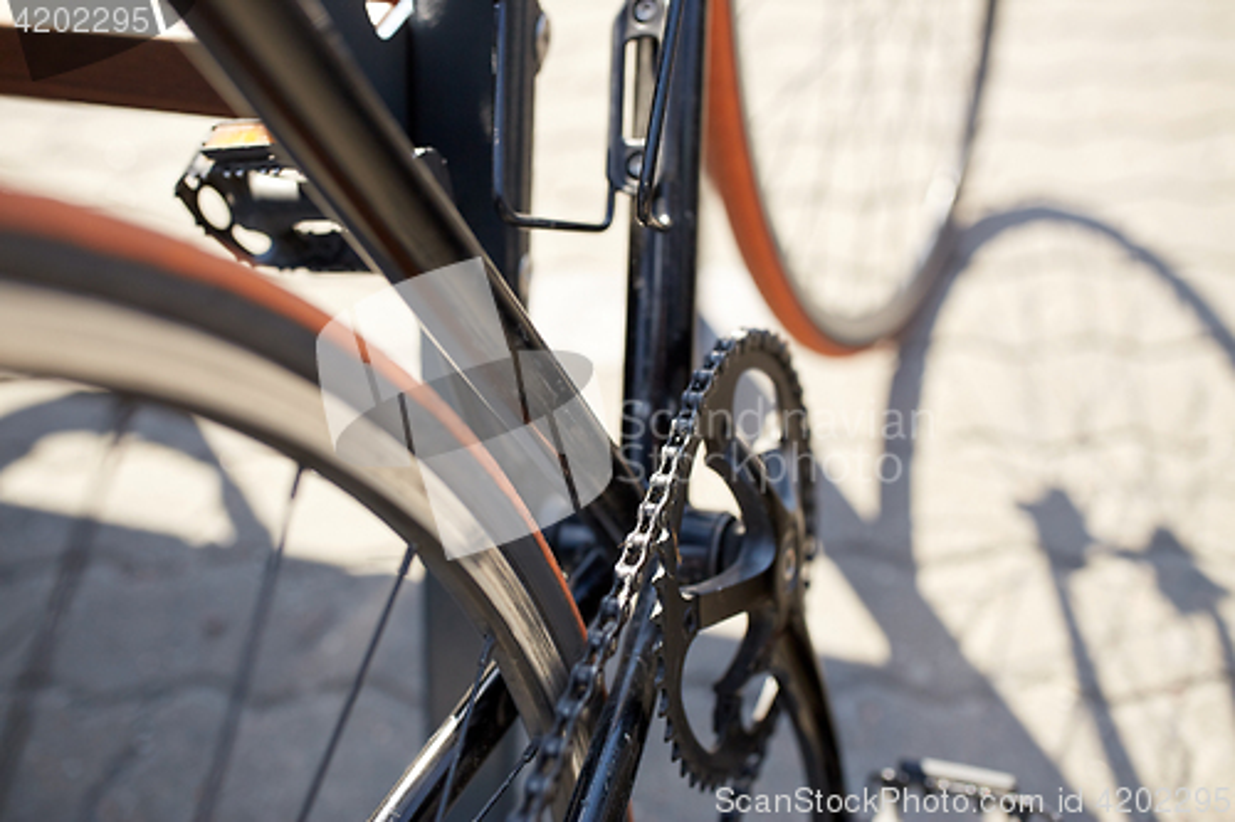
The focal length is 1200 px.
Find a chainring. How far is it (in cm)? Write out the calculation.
Location: (754, 564)
Opposite edges: (710, 786), (764, 332)
Apparent size = √((764 − 710)² + (786 − 332)²) = 457 px
True size ≈ 18.5 cm
Depth = focal length × true size / apparent size = 1200 × 18.5 / 457 = 48.6 cm
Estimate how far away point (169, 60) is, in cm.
42.5
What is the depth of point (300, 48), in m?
0.327
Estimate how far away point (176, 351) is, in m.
0.309
